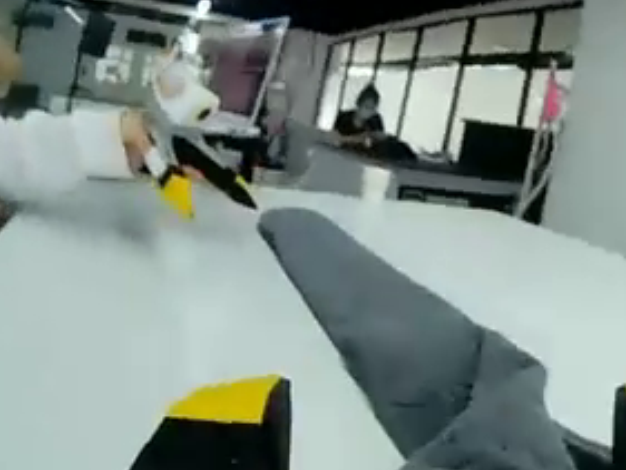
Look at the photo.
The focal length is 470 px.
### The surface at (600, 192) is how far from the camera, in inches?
Its depth is about 99.4 inches.

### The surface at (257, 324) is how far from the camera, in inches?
Its depth is about 16.2 inches.

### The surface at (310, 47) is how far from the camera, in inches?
Its depth is about 244.2 inches.

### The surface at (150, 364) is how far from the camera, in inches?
Its depth is about 12.3 inches.

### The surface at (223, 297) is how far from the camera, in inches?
Its depth is about 17.7 inches.

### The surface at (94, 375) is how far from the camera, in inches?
Its depth is about 11.1 inches.

